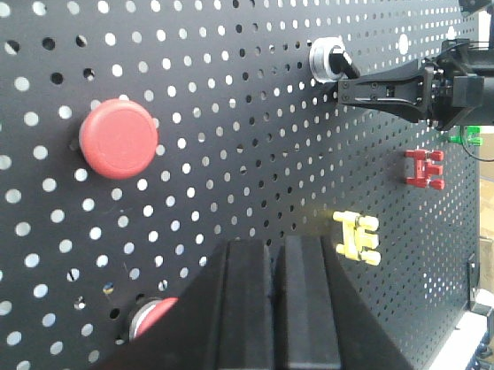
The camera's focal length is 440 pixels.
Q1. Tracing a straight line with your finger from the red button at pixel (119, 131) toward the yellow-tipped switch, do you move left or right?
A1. right

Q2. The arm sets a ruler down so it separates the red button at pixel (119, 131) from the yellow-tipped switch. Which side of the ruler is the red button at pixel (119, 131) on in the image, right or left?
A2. left

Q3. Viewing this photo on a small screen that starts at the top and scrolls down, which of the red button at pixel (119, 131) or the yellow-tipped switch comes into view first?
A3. the red button

